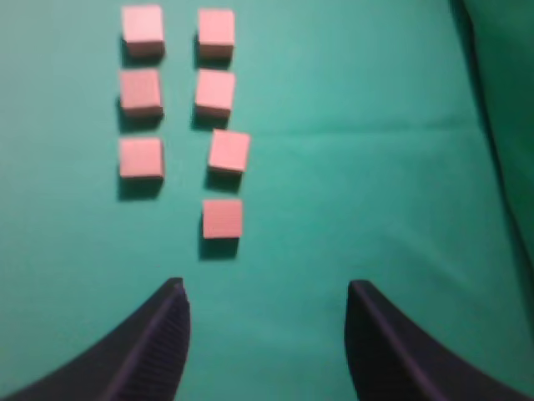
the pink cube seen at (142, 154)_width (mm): 31
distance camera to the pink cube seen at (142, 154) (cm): 31
